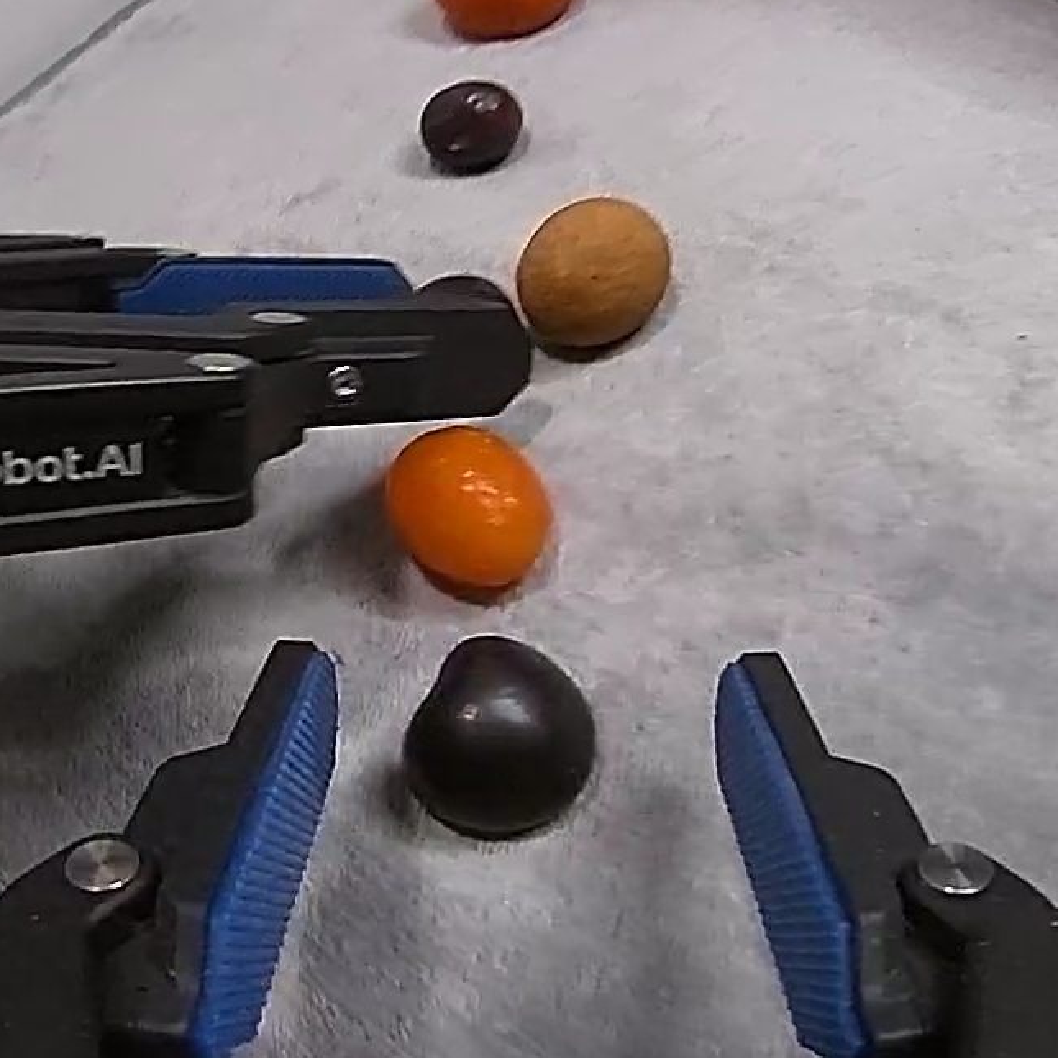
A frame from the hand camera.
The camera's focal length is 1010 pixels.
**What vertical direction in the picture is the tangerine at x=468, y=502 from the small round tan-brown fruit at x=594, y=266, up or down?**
down

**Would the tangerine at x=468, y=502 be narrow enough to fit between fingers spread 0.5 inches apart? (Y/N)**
N

